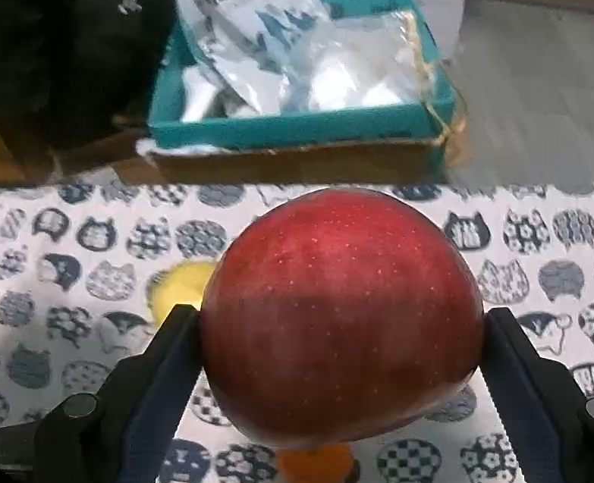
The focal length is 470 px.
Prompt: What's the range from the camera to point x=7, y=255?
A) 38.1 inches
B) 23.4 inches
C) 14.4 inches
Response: C

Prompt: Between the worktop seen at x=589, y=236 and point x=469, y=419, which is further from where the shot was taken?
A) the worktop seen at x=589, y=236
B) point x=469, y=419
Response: A

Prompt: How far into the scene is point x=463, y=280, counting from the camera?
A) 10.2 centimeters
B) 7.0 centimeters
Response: A

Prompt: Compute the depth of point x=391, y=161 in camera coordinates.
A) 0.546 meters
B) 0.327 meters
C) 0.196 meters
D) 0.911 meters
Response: A

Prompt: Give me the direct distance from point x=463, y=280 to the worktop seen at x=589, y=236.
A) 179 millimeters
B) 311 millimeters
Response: B

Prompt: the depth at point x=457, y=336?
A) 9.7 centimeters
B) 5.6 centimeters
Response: A

